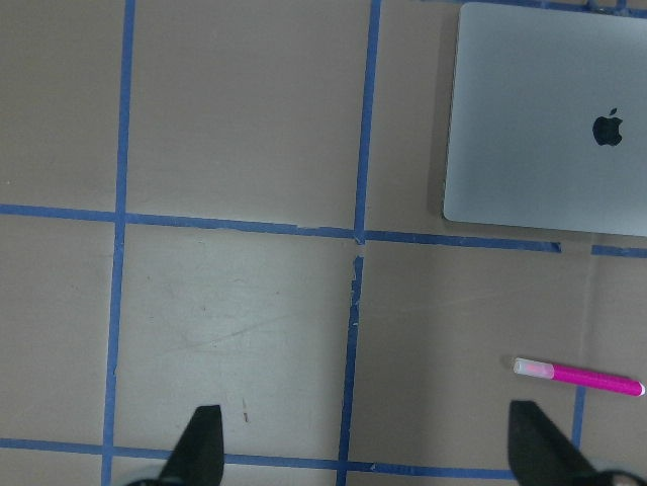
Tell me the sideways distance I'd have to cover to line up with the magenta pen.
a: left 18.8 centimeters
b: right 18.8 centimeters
b
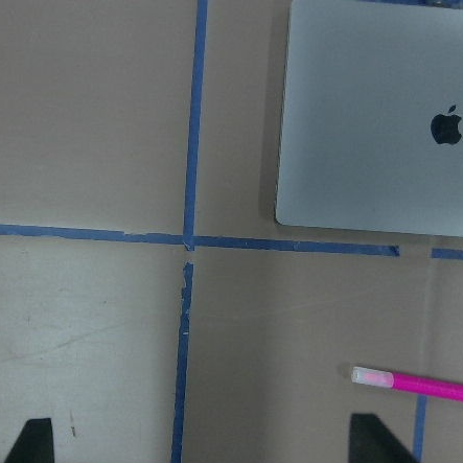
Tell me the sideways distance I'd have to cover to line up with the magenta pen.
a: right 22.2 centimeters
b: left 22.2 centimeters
a
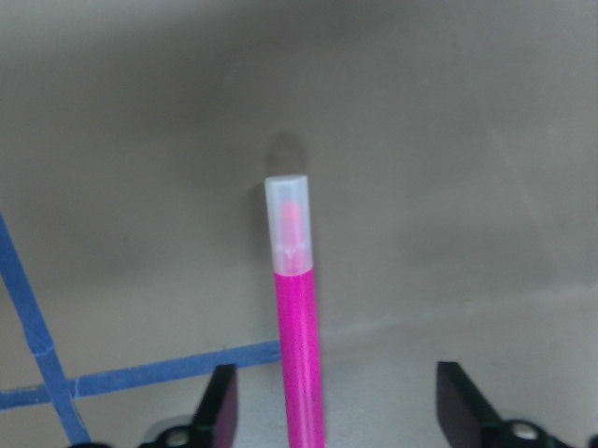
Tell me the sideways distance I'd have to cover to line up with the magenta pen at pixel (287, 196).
left 1.8 centimeters
